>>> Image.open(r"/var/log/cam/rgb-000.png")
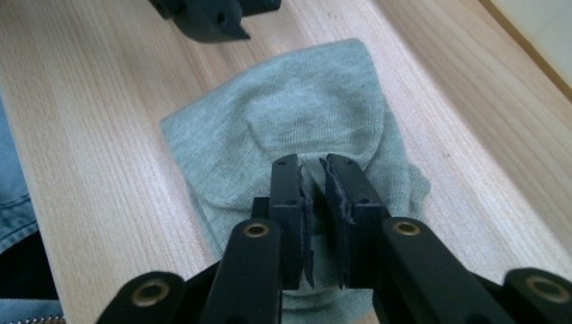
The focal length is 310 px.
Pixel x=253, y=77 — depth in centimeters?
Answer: That's 9.7 cm.
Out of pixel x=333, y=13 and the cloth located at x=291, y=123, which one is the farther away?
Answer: Pixel x=333, y=13 is deeper.
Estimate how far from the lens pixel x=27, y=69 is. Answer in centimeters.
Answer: That's 14.4 cm.
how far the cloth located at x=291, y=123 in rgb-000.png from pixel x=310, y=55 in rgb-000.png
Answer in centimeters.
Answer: Straight line: 2.2 cm.
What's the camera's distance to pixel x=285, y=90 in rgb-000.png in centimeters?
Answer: The camera is 9.7 cm from pixel x=285, y=90 in rgb-000.png.
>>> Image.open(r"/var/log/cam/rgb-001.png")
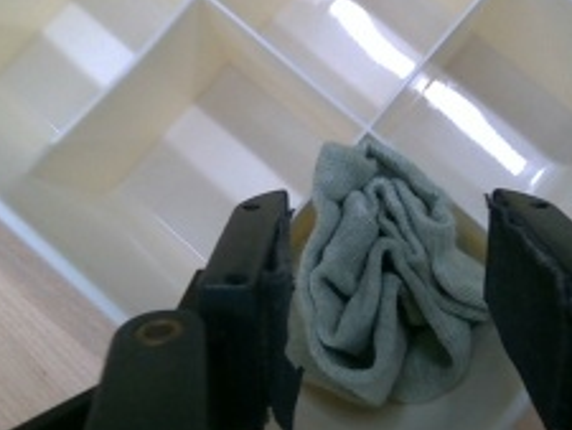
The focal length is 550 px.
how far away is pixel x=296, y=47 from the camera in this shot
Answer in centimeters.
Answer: Maybe 18.7 cm.
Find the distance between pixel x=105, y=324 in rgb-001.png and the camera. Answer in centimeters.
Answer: Roughly 18.9 cm from the viewpoint.
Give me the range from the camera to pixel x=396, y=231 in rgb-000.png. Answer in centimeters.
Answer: 6.1 cm.
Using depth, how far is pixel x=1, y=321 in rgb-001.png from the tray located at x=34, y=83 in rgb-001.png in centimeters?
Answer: Somewhere around 8.0 cm.
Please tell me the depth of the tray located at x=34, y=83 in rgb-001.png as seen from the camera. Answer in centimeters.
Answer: That's 19.5 cm.
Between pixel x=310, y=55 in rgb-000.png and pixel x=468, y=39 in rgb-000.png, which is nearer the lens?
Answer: I'd say pixel x=310, y=55 in rgb-000.png.
